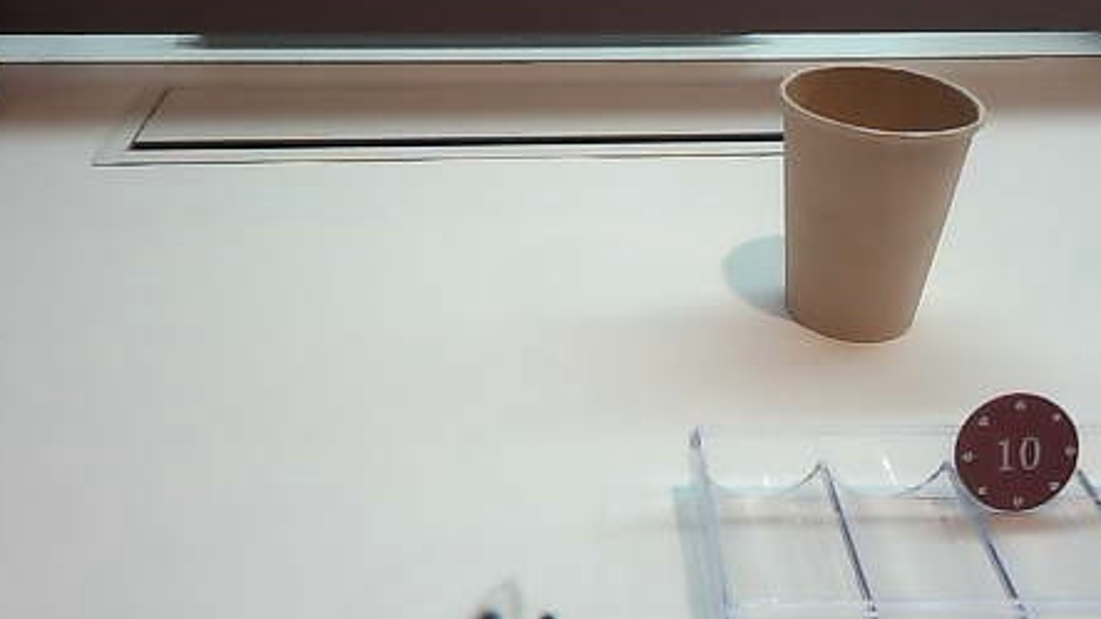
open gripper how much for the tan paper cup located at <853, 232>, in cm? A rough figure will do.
Something like 6 cm.
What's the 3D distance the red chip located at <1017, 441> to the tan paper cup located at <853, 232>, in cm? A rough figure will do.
Close to 10 cm.
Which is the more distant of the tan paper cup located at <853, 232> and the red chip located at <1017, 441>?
The tan paper cup, it's more distant.
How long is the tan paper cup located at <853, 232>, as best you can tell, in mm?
It comes to about 108 mm.
